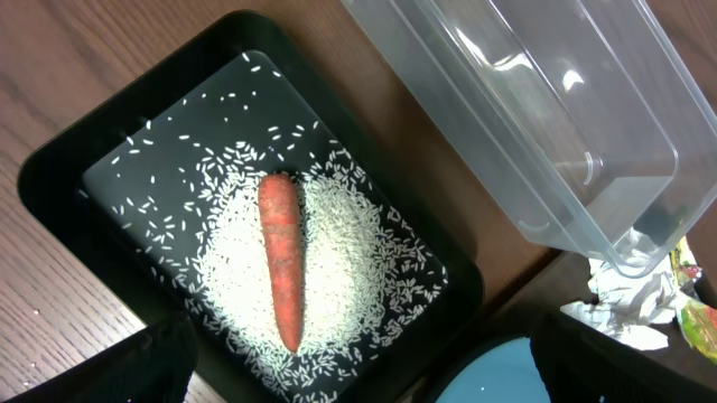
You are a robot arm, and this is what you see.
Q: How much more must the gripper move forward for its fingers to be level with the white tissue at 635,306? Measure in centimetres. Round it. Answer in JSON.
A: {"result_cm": 19}
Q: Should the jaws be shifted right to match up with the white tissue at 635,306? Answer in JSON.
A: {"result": true}
